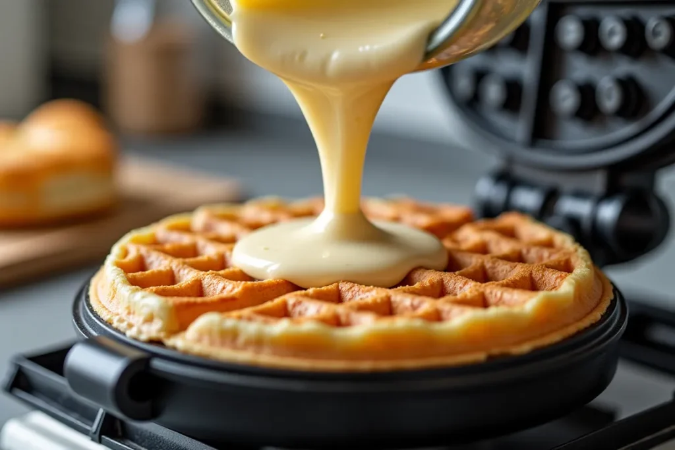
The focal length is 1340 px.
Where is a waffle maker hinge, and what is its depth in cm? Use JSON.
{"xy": [583, 207], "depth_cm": 58.3}
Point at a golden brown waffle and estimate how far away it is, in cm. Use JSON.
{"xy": [349, 320], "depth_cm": 43.2}
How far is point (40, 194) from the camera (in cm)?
79.7
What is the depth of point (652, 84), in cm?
55.8
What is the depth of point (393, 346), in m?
0.411
